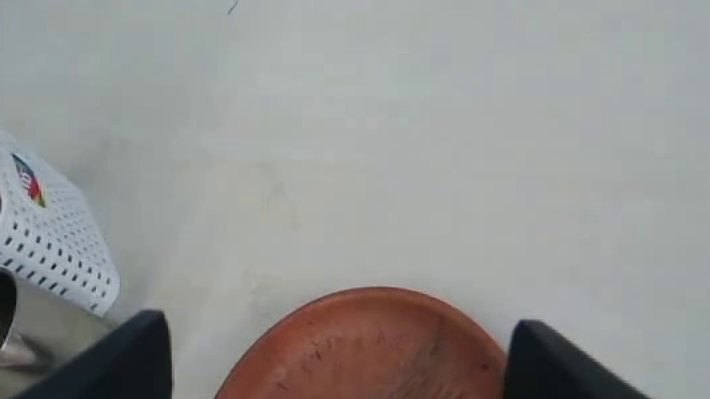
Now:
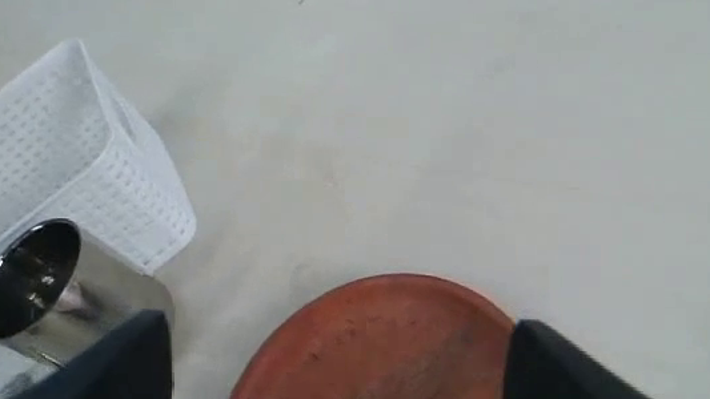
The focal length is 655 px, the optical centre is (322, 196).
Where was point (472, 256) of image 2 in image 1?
[434, 261]
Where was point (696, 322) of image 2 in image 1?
[668, 308]
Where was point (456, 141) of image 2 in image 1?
[406, 143]
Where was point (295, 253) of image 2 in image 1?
[252, 276]
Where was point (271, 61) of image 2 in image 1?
[210, 77]
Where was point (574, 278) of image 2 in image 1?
[541, 274]
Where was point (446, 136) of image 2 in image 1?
[396, 138]
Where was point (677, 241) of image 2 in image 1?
[640, 225]
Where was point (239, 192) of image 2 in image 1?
[188, 217]
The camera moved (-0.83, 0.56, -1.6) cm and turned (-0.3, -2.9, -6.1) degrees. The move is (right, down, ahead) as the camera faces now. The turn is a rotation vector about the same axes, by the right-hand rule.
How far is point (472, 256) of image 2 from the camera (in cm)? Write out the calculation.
Match in image 1: (434, 261)
Lens distortion: small
Corrected for the turn = (434, 261) rotated by (0.3, 2.9, 6.1) degrees = (461, 272)
Shift in y = 272 - 256 = 16 px
Pixels from centre = 272 - 196 = 76 px
Depth = (focal length × move down - pixels from centre × move ahead) / shift = (655 × 0.56 - 76 × (-1.6)) / 16 = (366.8 - (-121.6)) / 16 = 488.4 / 16 = 30.5 cm
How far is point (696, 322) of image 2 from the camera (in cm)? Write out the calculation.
Match in image 1: (668, 308)
Lens distortion: small
Corrected for the turn = (668, 308) rotated by (0.3, 2.9, 6.1) degrees = (697, 346)
Shift in y = 346 - 322 = 24 px
Pixels from centre = 346 - 196 = 150 px
Depth = (focal length × move down - pixels from centre × move ahead) / shift = (655 × 0.56 - 150 × (-1.6)) / 24 = (366.8 - (-240)) / 24 = 606.8 / 24 = 25.3 cm
